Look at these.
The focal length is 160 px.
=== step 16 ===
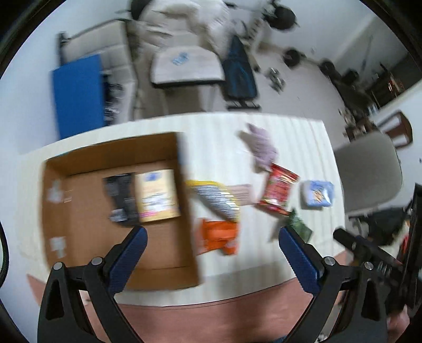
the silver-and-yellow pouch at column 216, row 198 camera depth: 328 mm
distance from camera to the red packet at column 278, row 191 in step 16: 355 mm
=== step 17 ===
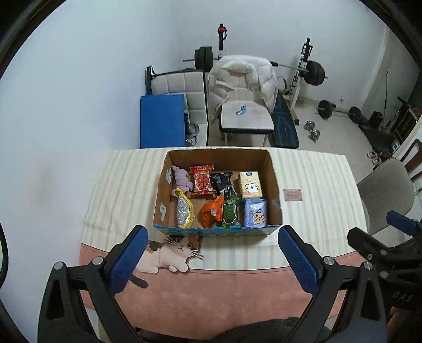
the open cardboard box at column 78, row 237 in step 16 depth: 279 mm
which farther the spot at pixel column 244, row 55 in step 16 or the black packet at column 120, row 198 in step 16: The spot at pixel column 244, row 55 in step 16
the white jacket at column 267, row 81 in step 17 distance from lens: 1114 mm
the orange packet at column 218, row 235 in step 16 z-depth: 316 mm
